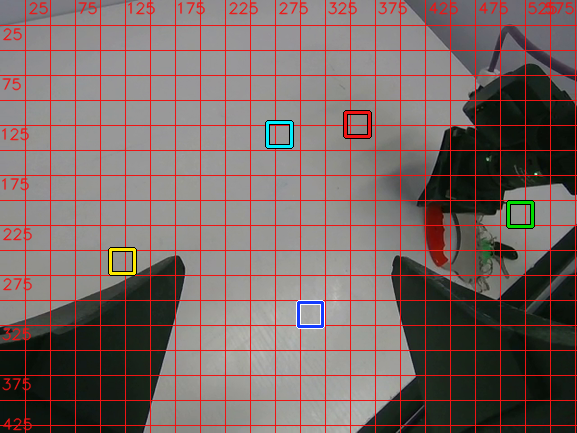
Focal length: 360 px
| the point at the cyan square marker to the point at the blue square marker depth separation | 96 millimetres |
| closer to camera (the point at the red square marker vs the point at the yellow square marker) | the point at the yellow square marker |
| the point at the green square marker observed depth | 580 millimetres |
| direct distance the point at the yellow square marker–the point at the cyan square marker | 279 millimetres |
